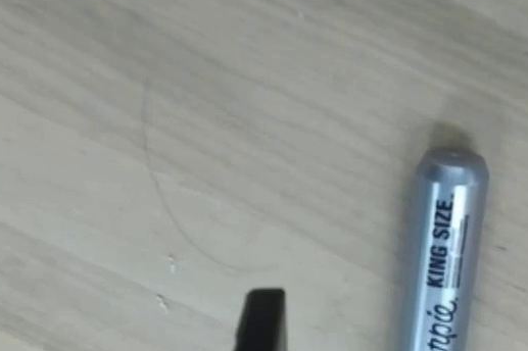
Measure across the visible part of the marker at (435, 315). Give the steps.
True span ≈ 2.1 cm
Edges: (400, 312), (468, 318)
Span in pixels = √((468 − 400)² + (318 − 312)²) = 68 px
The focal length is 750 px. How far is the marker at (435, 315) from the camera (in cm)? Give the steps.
Distance = focal length × true span / span in pixels = 750 × 2.1 / 68 = 23.2 cm
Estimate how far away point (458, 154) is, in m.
0.214
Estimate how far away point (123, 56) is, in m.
0.221
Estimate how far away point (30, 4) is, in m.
0.218
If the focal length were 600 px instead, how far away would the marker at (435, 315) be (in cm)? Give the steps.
Distance = focal length × true span / span in pixels = 600 × 2.1 / 68 = 18.5 cm
